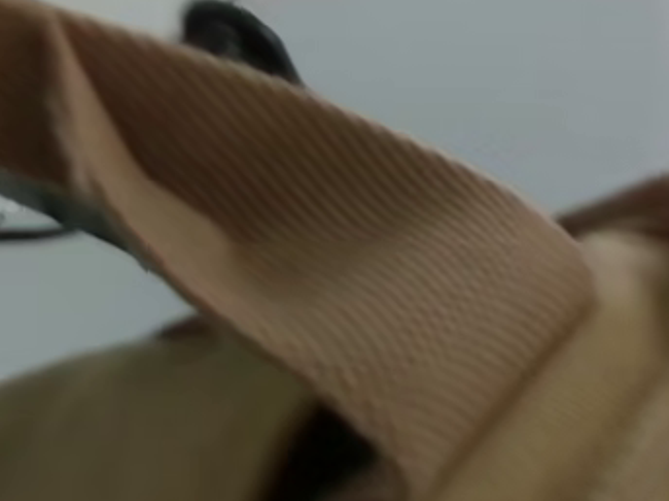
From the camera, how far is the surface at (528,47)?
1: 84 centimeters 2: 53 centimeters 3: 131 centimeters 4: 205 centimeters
1: 84 centimeters
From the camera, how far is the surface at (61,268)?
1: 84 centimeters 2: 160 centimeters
1: 84 centimeters
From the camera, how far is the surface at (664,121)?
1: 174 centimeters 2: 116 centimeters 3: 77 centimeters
3: 77 centimeters
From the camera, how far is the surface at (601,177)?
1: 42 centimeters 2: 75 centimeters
2: 75 centimeters
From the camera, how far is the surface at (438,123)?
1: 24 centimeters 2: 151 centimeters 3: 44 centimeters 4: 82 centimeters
4: 82 centimeters
